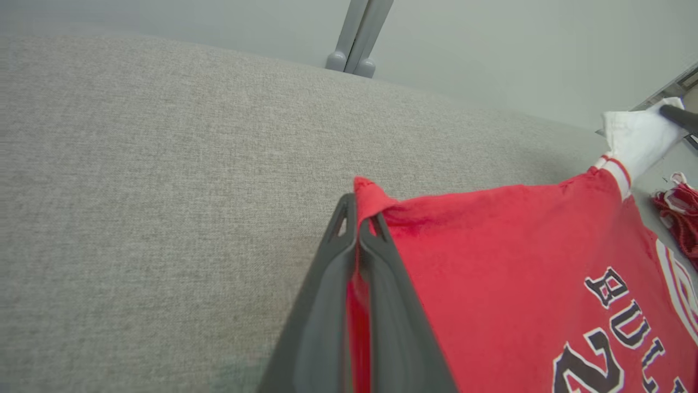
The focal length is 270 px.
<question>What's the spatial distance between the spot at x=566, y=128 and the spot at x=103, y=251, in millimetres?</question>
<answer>589</answer>
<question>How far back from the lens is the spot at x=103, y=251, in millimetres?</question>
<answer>116</answer>
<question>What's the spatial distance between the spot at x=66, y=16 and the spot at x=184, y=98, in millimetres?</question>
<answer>470</answer>
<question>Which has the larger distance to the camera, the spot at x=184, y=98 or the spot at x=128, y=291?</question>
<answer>spot at x=184, y=98</answer>
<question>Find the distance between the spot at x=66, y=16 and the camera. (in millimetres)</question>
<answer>402</answer>
